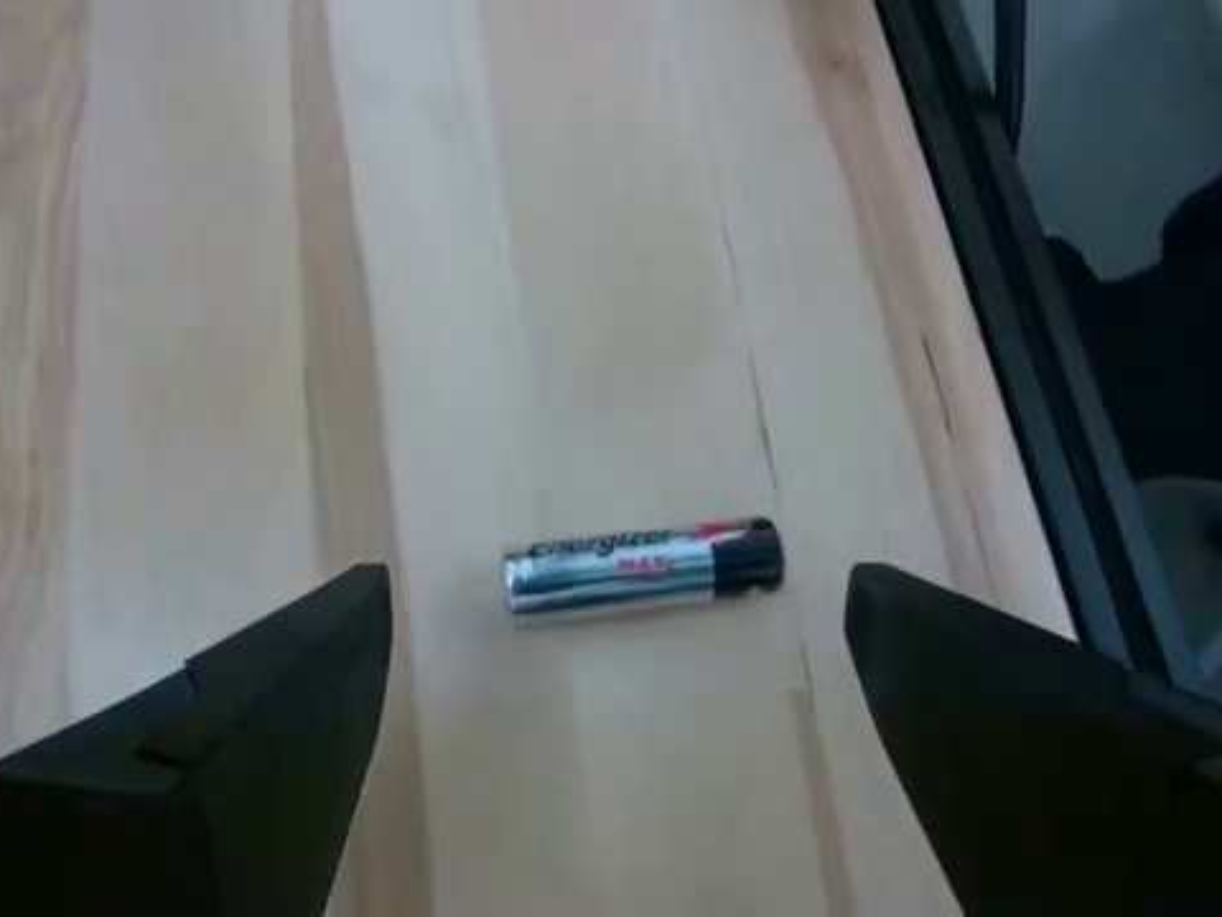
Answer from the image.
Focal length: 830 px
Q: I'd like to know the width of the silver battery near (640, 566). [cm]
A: 1.3
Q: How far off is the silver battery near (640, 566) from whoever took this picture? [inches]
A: 5.7
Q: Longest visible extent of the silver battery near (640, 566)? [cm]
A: 5.0
